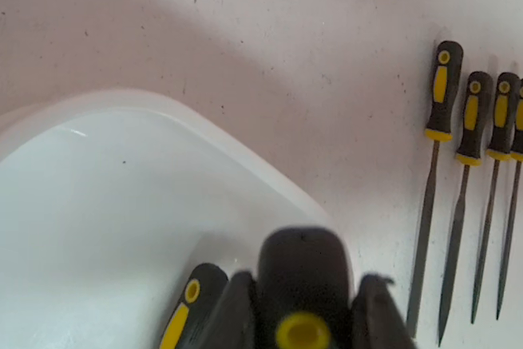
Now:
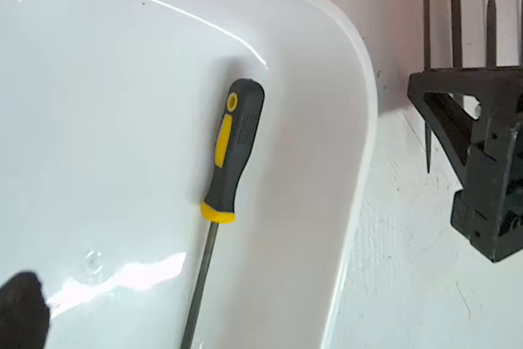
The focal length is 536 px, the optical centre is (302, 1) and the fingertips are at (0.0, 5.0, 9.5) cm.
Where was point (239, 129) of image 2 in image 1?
[194, 325]
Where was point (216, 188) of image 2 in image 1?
out of view
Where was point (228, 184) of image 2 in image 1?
out of view
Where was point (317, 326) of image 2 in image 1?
out of view
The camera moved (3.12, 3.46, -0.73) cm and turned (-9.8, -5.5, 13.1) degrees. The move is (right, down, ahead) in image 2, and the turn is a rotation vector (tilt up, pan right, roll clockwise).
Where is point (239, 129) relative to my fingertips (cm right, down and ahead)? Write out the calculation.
In image 1: (194, 325)
Lens distortion: small, but non-square pixels can throw off triangulation
Depth ≈ 24.7 cm
Right of the camera ≈ -2.9 cm
Down from the camera ≈ 5.5 cm
From the fingertips = (right, down, depth) − fingertips = (-2.9, 5.5, 24.7) − (0.0, 5.0, 9.5) = (-2.9, 0.5, 15.2) cm
Between the fingers? no
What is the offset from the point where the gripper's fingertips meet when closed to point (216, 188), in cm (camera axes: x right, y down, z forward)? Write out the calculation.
In image 1: out of view, so can't triangulate
Depth ≈ 24.5 cm
Right of the camera ≈ -3.9 cm
Down from the camera ≈ 8.0 cm
From the fingertips = (right, down, depth) − fingertips = (-3.9, 8.0, 24.5) − (0.0, 5.0, 9.5) = (-3.9, 3.0, 15.0) cm
Between the fingers? no
